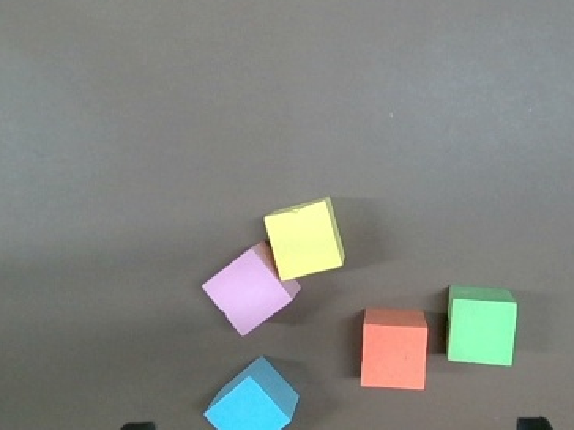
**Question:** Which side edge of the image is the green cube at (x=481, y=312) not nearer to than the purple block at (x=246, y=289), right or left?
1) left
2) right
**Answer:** 1

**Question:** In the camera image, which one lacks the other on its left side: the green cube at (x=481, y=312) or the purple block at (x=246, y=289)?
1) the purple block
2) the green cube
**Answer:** 1

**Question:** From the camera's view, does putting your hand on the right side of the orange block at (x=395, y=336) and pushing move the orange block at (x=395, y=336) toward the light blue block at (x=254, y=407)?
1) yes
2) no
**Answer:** 1

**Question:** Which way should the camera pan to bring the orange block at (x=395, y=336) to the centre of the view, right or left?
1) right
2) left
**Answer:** 1

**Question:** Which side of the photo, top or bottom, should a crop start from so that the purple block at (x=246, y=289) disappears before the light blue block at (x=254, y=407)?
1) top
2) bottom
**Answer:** 1

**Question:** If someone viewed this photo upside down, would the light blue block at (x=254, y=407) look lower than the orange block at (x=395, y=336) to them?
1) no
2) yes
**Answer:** 1

